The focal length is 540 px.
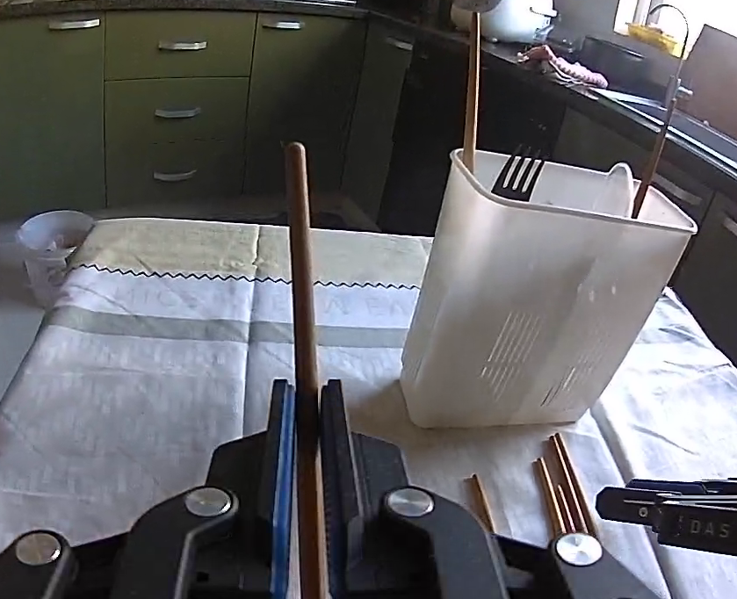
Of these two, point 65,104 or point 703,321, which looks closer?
point 703,321

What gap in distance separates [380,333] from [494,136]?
104.9 cm

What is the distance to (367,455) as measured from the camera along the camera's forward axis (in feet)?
0.319

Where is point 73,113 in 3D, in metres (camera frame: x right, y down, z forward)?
(-0.876, -0.554, 1.377)

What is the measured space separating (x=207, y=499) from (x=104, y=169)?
1.733m

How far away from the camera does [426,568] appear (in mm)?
70

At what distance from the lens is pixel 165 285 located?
391mm

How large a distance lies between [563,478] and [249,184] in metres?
1.720

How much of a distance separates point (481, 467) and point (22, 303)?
1.439 m

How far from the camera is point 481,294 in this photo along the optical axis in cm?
26.5

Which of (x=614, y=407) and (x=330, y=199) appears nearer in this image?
(x=614, y=407)

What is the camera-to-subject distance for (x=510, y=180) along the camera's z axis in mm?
294

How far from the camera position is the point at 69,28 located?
1214 millimetres

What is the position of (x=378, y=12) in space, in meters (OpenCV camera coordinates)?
(0.052, -0.940, 1.609)

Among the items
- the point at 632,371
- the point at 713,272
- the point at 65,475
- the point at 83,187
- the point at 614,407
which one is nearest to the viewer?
the point at 65,475

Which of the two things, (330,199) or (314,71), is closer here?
(314,71)

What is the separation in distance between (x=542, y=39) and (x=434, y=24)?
1.142ft

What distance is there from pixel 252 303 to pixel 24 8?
1.365 metres

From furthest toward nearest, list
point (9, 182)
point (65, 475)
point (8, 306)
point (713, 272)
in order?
point (9, 182) → point (8, 306) → point (713, 272) → point (65, 475)

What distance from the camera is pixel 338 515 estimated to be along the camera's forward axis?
3.23 inches

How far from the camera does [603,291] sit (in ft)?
0.907

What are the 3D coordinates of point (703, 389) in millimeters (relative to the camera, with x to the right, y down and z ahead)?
(302, 84, 414)

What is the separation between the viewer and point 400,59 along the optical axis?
156.7cm
